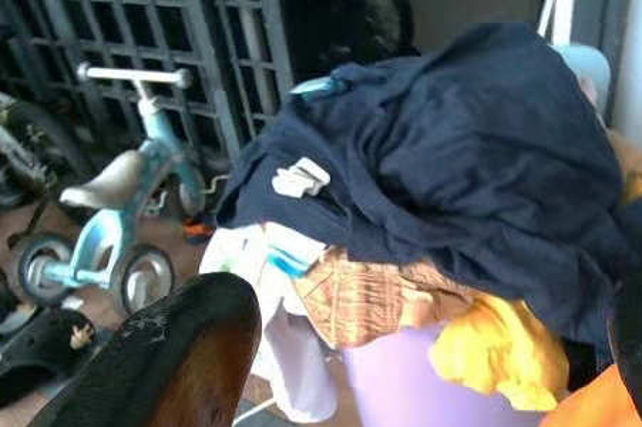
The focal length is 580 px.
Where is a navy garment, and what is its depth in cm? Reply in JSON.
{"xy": [466, 153], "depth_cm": 39.7}
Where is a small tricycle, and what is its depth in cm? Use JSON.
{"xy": [108, 259], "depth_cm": 127.5}
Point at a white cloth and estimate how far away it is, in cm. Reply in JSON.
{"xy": [289, 359], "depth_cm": 50.2}
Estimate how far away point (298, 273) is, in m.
0.406
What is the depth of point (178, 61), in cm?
134.2
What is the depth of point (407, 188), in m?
0.394
